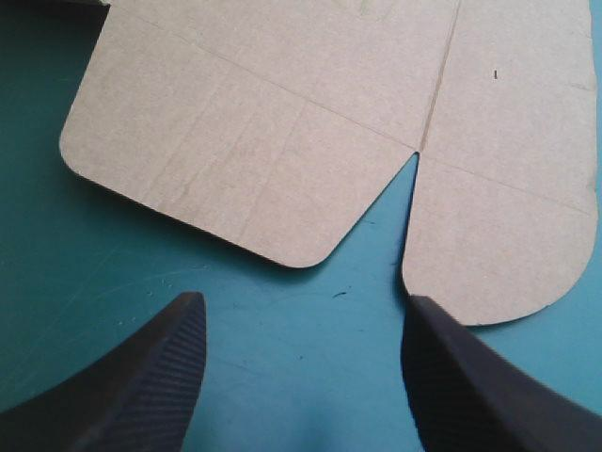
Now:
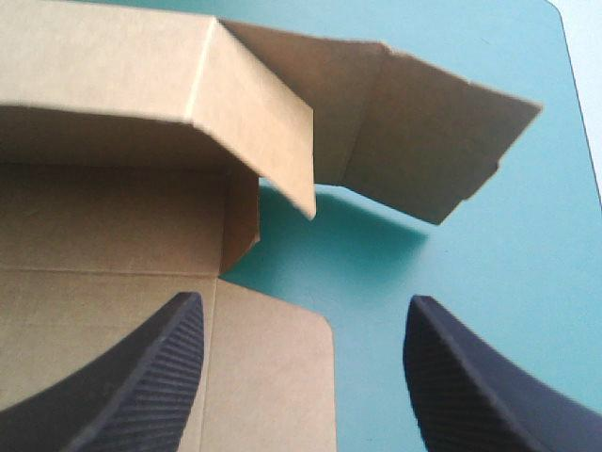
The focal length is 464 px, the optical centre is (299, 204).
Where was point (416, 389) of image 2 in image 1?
on the gripper
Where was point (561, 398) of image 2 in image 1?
on the gripper
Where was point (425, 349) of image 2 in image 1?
on the gripper
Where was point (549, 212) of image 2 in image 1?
out of view
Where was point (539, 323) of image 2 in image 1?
out of view
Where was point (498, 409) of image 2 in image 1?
on the gripper
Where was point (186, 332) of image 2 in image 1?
on the gripper
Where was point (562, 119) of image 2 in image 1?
out of view
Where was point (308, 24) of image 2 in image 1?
out of view
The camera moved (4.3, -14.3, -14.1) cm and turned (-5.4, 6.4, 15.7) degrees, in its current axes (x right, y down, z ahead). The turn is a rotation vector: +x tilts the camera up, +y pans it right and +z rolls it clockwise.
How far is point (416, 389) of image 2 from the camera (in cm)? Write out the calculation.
Match in image 1: it moves with the camera, so can't triangulate
Estimated depth ≈ 11.2 cm
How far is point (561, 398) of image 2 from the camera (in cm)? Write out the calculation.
Match in image 1: it moves with the camera, so can't triangulate
Estimated depth ≈ 7.6 cm
